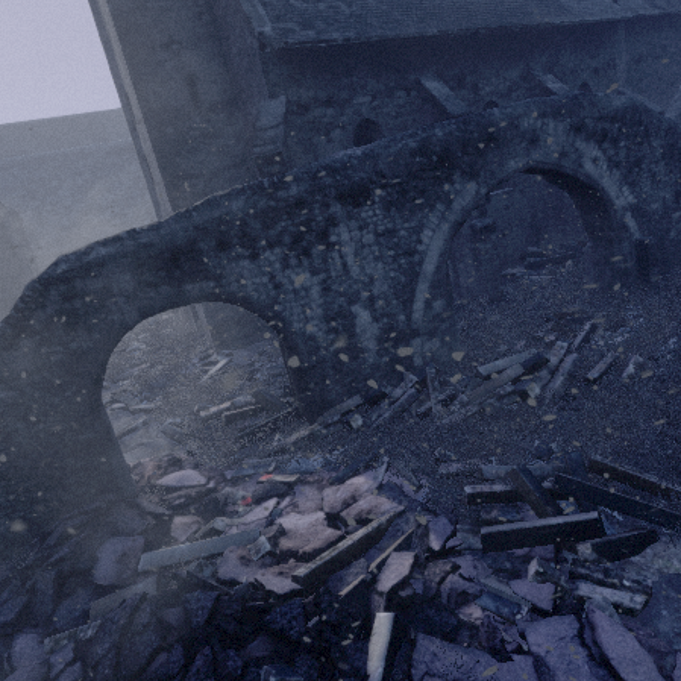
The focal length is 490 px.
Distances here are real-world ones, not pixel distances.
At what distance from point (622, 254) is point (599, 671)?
9110 mm

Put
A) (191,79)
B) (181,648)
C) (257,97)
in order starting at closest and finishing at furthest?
(181,648) → (257,97) → (191,79)

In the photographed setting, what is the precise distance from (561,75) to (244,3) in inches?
403

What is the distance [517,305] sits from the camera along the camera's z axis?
11567mm

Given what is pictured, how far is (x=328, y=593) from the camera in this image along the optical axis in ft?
15.8

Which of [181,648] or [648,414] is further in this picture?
[648,414]

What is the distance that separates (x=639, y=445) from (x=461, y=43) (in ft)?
37.8

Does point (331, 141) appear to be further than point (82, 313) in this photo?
Yes

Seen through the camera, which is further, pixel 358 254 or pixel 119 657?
pixel 358 254

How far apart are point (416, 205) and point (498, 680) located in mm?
6590

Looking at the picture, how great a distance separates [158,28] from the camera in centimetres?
1145

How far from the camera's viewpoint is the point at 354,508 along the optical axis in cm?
656

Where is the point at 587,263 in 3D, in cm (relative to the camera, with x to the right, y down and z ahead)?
(592, -189, 1115)

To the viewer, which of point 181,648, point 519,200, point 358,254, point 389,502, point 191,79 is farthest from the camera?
point 519,200

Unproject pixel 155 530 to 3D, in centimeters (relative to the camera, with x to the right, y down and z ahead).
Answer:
(-254, 257, 719)

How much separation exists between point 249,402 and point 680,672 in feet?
23.9

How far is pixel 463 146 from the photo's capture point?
27.4ft

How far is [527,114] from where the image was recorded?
8.65 meters

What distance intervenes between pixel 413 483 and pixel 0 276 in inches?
678

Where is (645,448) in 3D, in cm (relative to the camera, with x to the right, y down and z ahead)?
(385, 132, 608)

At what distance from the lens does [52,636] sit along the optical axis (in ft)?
18.1

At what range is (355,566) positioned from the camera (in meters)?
5.38

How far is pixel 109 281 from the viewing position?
22.2 ft
